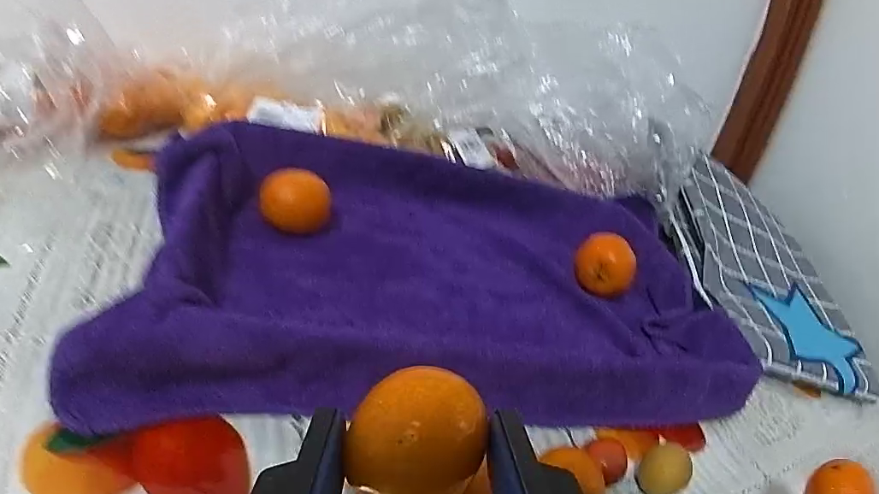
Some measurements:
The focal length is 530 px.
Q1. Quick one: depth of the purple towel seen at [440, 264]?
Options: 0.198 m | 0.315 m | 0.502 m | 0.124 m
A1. 0.315 m

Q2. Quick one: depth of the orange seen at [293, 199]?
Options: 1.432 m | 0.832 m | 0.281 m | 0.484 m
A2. 0.281 m

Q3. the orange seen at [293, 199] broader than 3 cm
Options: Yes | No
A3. Yes

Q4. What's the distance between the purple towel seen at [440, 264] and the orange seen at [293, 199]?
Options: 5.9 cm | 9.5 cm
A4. 9.5 cm

